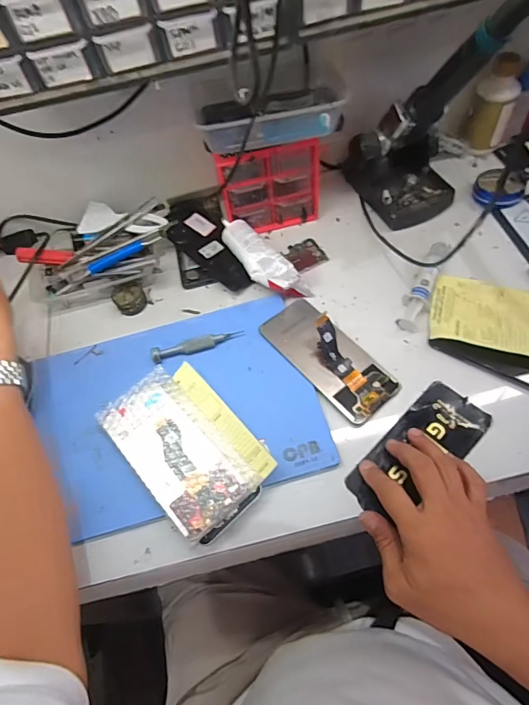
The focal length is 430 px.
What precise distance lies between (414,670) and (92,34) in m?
0.580

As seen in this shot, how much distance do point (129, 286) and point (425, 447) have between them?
15.59 inches

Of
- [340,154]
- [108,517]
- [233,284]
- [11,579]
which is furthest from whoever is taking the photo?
[340,154]

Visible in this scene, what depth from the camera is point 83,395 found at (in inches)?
18.87

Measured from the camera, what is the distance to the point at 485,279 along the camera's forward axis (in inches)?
21.10

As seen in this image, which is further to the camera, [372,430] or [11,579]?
[372,430]

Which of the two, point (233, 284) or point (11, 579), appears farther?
point (233, 284)

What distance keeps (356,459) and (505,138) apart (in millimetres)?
537

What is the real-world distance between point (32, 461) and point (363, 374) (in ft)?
1.069

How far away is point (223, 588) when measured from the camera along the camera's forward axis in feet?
1.803

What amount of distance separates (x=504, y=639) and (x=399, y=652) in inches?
3.90

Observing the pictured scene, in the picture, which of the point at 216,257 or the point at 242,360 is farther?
the point at 216,257

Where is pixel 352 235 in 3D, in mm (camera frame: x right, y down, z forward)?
(119, -158, 575)

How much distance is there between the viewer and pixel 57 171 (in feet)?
2.003

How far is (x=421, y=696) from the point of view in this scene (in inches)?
12.19

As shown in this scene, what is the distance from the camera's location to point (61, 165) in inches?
23.93

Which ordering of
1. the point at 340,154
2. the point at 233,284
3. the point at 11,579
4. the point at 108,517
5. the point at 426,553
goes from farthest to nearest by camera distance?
the point at 340,154
the point at 233,284
the point at 108,517
the point at 426,553
the point at 11,579

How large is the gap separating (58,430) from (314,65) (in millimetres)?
517

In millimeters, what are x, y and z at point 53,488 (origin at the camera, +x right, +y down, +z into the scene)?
(-179, 116, 362)

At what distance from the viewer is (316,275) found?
1.803 ft

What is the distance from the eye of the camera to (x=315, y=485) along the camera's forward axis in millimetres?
412

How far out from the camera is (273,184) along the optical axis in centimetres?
54.5

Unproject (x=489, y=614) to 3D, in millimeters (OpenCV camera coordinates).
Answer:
(164, 191, 311)
